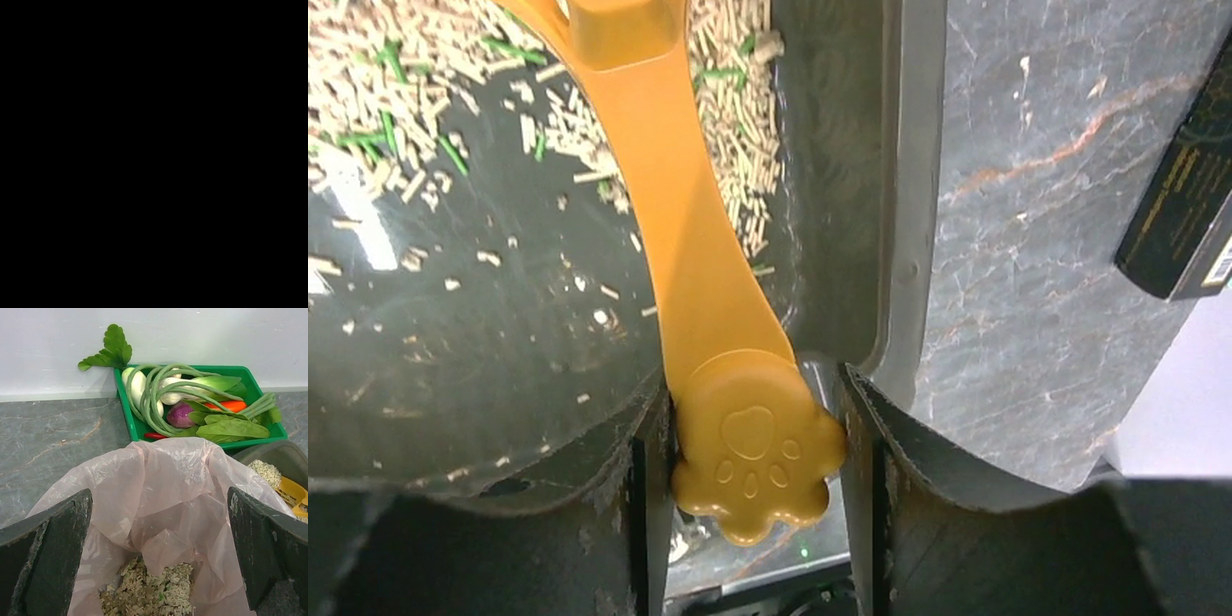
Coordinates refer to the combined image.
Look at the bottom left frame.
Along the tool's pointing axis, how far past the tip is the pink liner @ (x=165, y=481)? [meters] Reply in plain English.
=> The forward distance from the fingertips along the gripper's axis to the pink liner @ (x=165, y=481) is 0.06 meters.
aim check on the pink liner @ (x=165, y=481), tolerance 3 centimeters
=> no
